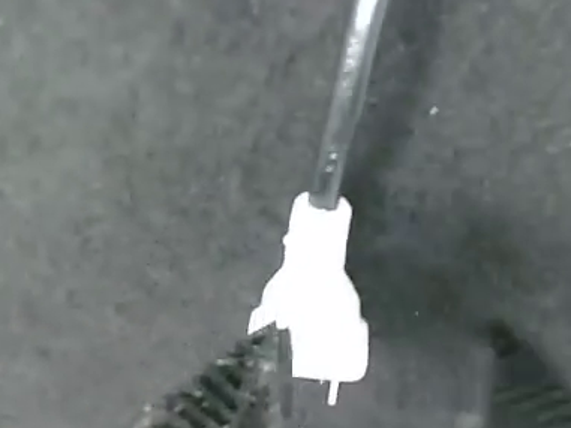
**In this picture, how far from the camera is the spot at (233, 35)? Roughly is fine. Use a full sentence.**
The spot at (233, 35) has a depth from the camera of 0.12m.

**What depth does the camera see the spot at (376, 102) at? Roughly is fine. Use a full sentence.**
The picture puts the spot at (376, 102) at a depth of 0.12m.

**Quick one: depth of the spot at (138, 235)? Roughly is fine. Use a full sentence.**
The spot at (138, 235) appears at a camera distance of 0.14m.

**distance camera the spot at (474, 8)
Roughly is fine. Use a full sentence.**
The scene depth at the spot at (474, 8) is 0.11m.

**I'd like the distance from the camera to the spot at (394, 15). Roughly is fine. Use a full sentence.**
Measured from the camera, the spot at (394, 15) is 0.11m away.

